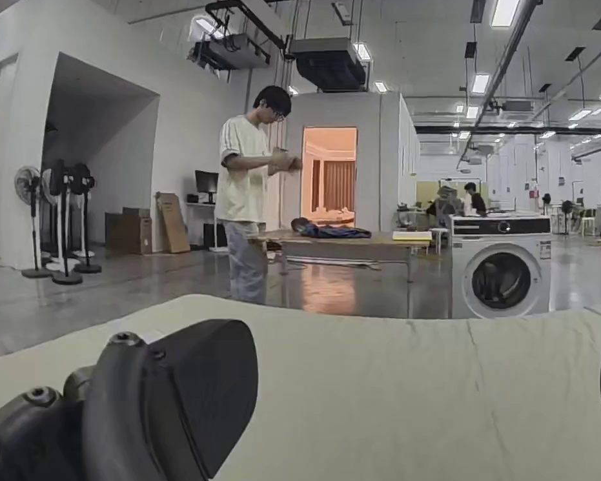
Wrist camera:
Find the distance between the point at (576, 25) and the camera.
568 centimetres
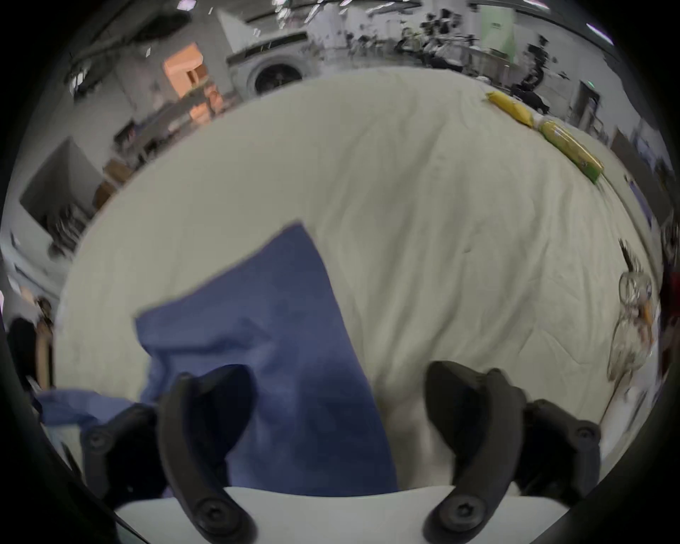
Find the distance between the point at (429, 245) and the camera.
11 centimetres
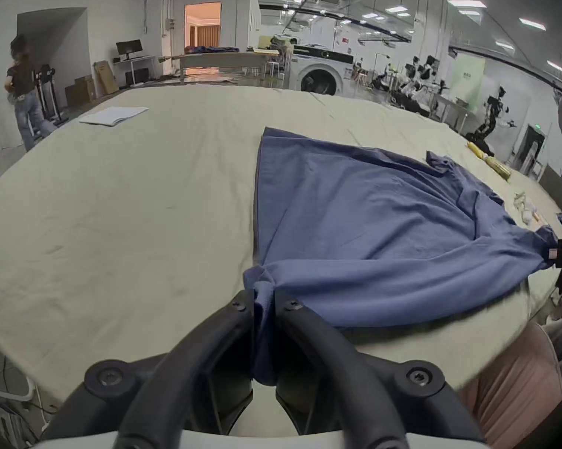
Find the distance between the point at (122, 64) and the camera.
320 centimetres
